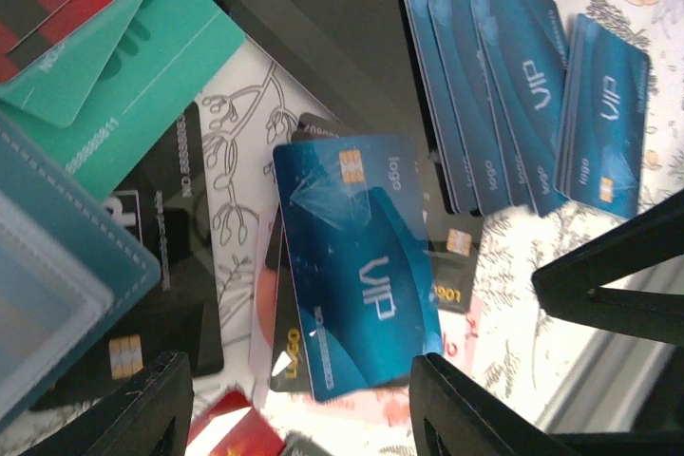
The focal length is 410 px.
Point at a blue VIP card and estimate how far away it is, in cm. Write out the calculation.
Position in the image: (348, 180)
Edge pixels: (341, 138), (381, 384)
Size in the image = √((381 − 341)² + (384 − 138)²) = 249 px
True size ≈ 8.6 cm
Distance = focal length × true size / size in the image = 410 × 8.6 / 249 = 14.2 cm
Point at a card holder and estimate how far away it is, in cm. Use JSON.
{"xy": [20, 270], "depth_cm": 9.4}
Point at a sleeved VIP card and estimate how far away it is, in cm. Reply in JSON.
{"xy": [605, 127], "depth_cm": 18.9}
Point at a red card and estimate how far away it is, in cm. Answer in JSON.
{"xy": [230, 431], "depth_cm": 12.7}
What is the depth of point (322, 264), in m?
0.136
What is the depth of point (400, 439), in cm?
14.9
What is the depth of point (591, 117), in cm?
18.6
